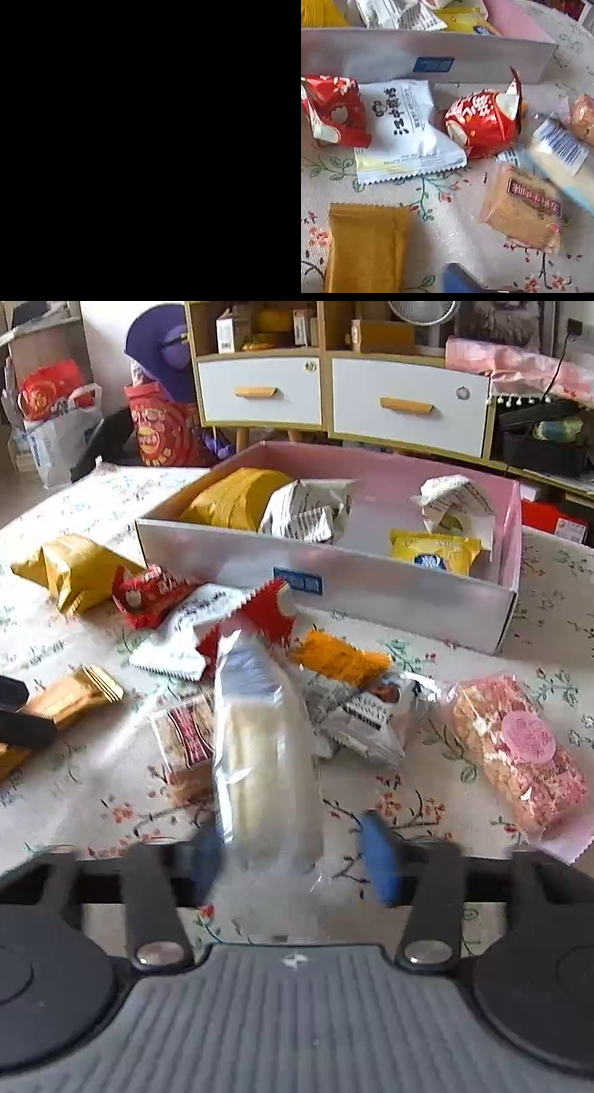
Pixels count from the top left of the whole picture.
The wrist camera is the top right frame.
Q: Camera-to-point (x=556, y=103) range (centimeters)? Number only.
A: 34.9
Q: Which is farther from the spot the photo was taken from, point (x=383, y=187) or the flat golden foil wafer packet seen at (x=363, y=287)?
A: point (x=383, y=187)
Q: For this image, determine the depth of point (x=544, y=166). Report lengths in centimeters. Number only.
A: 23.0
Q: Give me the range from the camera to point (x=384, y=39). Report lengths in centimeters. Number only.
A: 24.2
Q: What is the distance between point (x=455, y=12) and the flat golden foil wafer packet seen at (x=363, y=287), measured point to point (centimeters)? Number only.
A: 28.1
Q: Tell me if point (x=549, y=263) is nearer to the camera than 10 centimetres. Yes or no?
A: No
